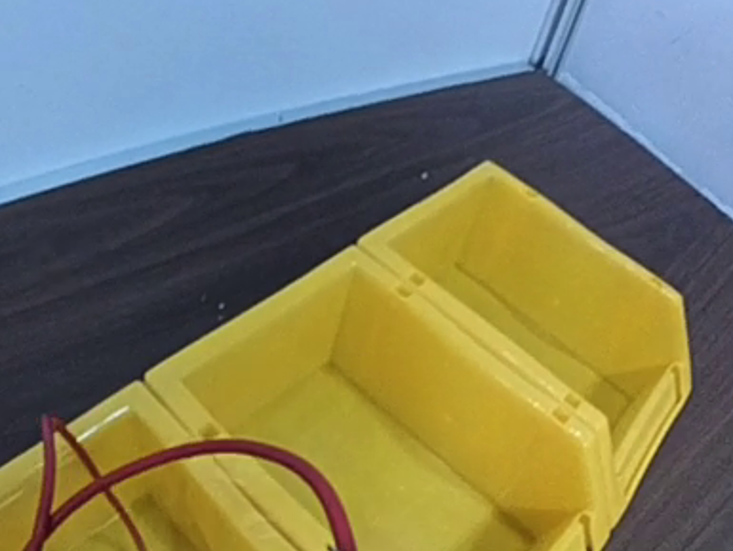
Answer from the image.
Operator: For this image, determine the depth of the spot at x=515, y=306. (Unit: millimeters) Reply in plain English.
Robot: Measured from the camera, the spot at x=515, y=306 is 398 mm away.
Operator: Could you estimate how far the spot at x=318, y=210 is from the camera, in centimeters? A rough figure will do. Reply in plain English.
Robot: The estimated depth of the spot at x=318, y=210 from the camera is 43 cm.
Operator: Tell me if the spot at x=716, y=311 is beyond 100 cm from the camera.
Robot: No
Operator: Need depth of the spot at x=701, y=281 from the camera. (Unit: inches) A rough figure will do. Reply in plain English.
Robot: The distance from the camera to the spot at x=701, y=281 is 19 in.
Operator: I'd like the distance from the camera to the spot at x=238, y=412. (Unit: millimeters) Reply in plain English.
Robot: From the lens, the spot at x=238, y=412 is about 293 mm away.
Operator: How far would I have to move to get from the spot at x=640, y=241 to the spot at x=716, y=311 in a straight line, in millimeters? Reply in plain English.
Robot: The vector from the spot at x=640, y=241 to the spot at x=716, y=311 has a length of 85 mm.
